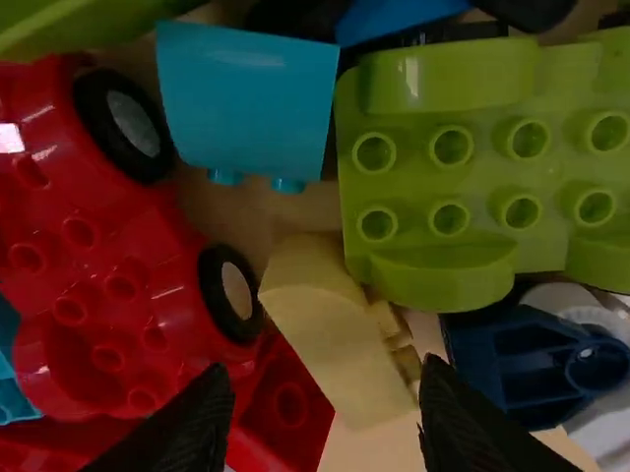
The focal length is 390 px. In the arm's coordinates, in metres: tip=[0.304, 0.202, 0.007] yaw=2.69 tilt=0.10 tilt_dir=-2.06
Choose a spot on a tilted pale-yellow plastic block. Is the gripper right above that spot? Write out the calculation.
Tilted pale-yellow plastic block: pixel (335, 344)
Going straight down, the gripper lands at: (325, 379)
Error right in the image ≈ 0.002 m
Error up in the image ≈ 0.011 m
Image right, in the arm's axes = (cos(yaw), sin(yaw)) = (cos(2.69), sin(2.69)) = (-0.900, 0.436)
Image up, in the arm's axes = (-sin(yaw), cos(yaw)) = (-0.436, -0.900)
Move = error right × image right + error up × image up = 0.002 × (-0.900, 0.436) + 0.011 × (-0.436, -0.900) = (-0.007, -0.009) m
Goal = tip + move = (0.304, 0.202) + (-0.007, -0.009) = (0.297, 0.193) m
Length of the move = √((-0.007)² + (-0.009)²) = 0.011 m
Lined up (within 0.02 m)? 0.011 < 0.02, so yes
